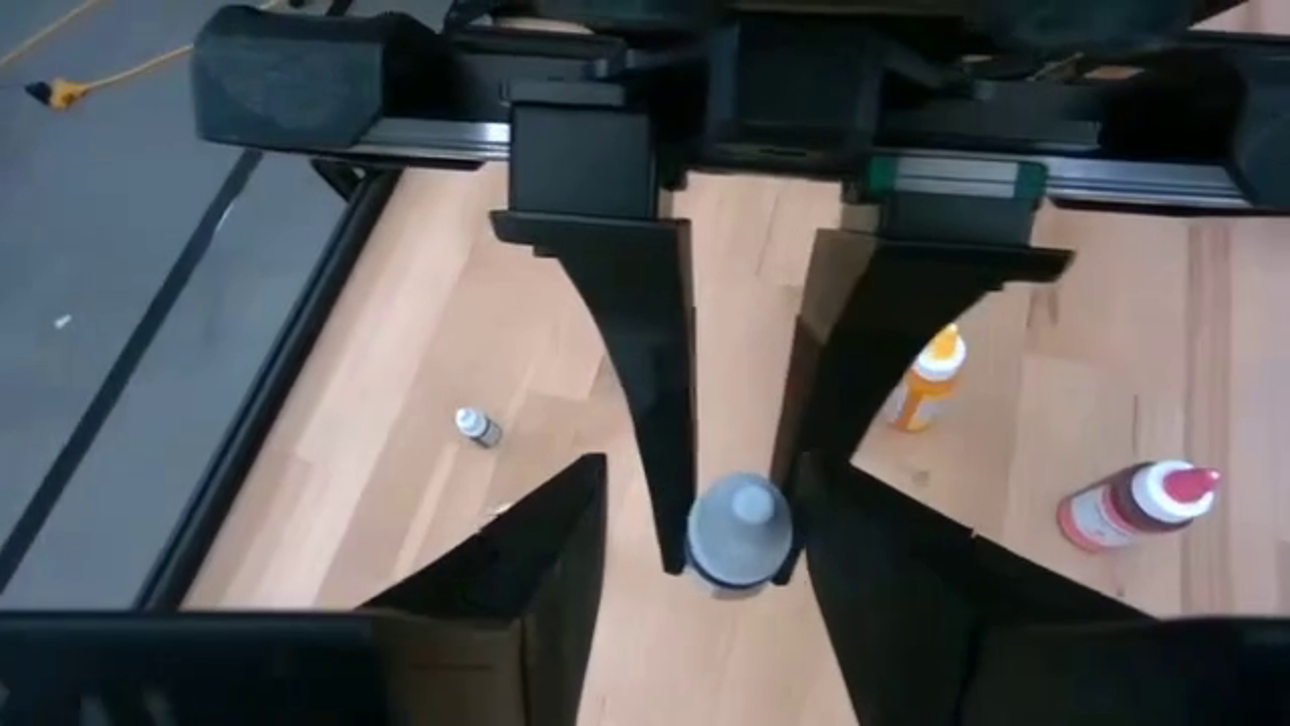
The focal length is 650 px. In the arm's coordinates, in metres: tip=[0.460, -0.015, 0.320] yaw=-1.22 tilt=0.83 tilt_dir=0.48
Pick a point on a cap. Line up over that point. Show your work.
Cap: at (736, 529)
Spot straight below the gripper: (711, 483)
Error right in the picture ≈ 0.004 m
Error up in the picture ≈ -0.008 m
Picture right, in the arm's axes = (cos(yaw), sin(yaw)) = (cos(-1.22), sin(-1.22)) = (0.344, -0.939)
Picture up, in the arm's axes = (-sin(yaw), cos(yaw)) = (0.939, 0.344)
Move = error right × picture right + error up × picture up = 0.004 × (0.344, -0.939) + (-0.008) × (0.939, 0.344) = (-0.006, -0.007) m
New position = tip + move = (0.460, -0.015) + (-0.006, -0.007) = (0.454, -0.022) m
Length of the move = √((-0.006)² + (-0.007)²) = 0.009 m
Already lined up (within 0.02 m)? 0.009 < 0.02, so yes
